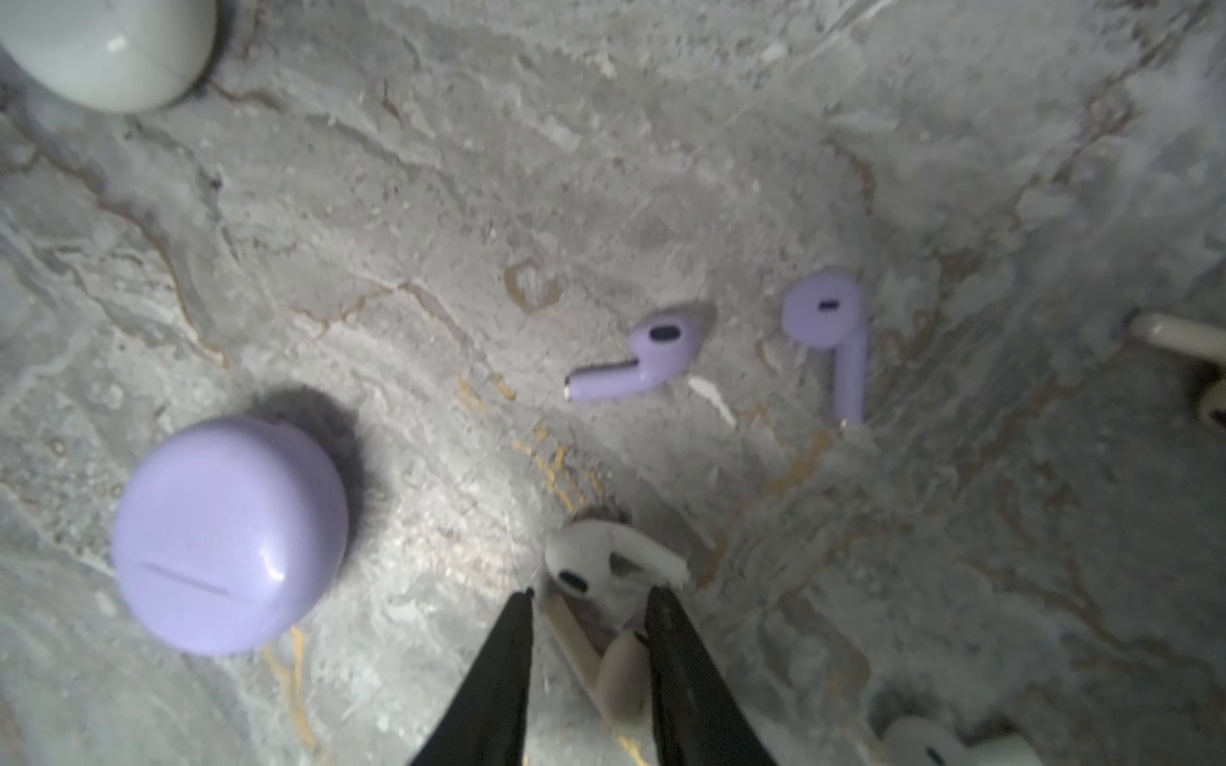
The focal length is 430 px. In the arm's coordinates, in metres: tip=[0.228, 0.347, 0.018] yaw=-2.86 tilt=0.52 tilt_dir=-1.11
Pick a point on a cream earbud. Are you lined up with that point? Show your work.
Cream earbud: at (623, 669)
Where the gripper would land: (590, 596)
Offset right in the image ≈ 0.008 m
Offset up in the image ≈ -0.010 m
Image right, in the arm's axes = (cos(yaw), sin(yaw)) = (cos(-2.86), sin(-2.86)) = (-0.961, -0.278)
Image up, in the arm's axes = (-sin(yaw), cos(yaw)) = (0.278, -0.961)
Move = offset right × image right + offset up × image up = 0.008 × (-0.961, -0.278) + (-0.010) × (0.278, -0.961) = (-0.010, 0.007) m
New position = tip + move = (0.228, 0.347) + (-0.010, 0.007) = (0.218, 0.354) m
Distance to move = √((-0.010)² + 0.007²) = 0.012 m
Lined up (within 0.02 m)? 0.012 < 0.02, so yes
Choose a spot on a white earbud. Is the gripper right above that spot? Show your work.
White earbud: at (583, 563)
Where the gripper would land: (590, 596)
Offset right in the image ≈ -0.001 m
Offset up in the image ≈ 0.012 m
Image right, in the arm's axes = (cos(yaw), sin(yaw)) = (cos(-2.86), sin(-2.86)) = (-0.961, -0.278)
Image up, in the arm's axes = (-sin(yaw), cos(yaw)) = (0.278, -0.961)
Move = offset right × image right + offset up × image up = -0.001 × (-0.961, -0.278) + 0.012 × (0.278, -0.961) = (0.004, -0.011) m
New position = tip + move = (0.228, 0.347) + (0.004, -0.011) = (0.232, 0.336) m
Distance to move = √(0.004² + (-0.011)²) = 0.012 m
Lined up (within 0.02 m)? 0.012 < 0.02, so yes
